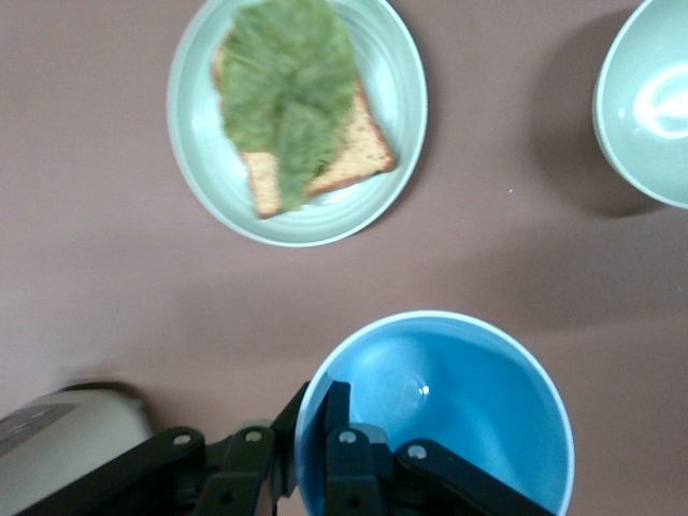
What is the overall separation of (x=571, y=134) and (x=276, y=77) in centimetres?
21.2

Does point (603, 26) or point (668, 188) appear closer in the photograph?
point (668, 188)

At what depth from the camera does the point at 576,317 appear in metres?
0.317

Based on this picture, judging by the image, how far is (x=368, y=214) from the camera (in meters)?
0.313

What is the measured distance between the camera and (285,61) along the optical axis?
29.2 cm

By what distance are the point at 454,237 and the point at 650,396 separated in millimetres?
194

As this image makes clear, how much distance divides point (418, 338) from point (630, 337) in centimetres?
22.2

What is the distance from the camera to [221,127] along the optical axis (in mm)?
311

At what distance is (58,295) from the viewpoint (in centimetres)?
41.6

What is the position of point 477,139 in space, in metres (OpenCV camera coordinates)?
(0.095, -0.090, 0.304)

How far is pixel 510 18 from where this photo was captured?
0.928 feet

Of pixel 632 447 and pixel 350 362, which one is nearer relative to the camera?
pixel 350 362

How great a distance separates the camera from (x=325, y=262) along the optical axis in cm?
35.0

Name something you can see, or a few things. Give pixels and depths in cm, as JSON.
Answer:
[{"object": "cup", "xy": [462, 409], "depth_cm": 17.9}]

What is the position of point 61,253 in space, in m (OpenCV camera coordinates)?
(-0.280, -0.009, 0.404)

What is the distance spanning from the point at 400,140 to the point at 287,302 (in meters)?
0.166

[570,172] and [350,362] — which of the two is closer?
[350,362]

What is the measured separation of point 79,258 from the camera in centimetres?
40.1
